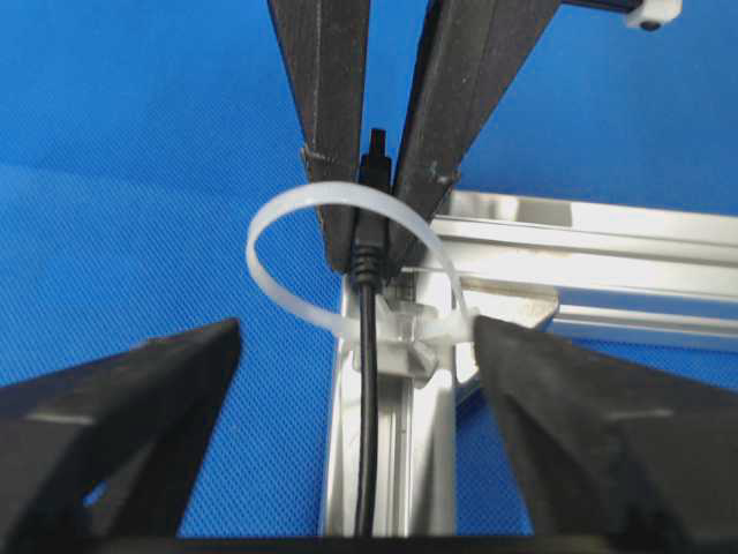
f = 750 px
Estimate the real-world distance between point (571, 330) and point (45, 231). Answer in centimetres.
15.8
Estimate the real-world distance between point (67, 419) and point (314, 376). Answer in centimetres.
11.9
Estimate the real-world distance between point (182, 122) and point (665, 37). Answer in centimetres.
19.1
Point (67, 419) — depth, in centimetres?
9.2
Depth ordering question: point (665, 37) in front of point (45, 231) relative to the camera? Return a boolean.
False
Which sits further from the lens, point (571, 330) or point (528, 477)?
point (571, 330)
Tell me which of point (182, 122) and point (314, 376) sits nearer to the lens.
point (314, 376)
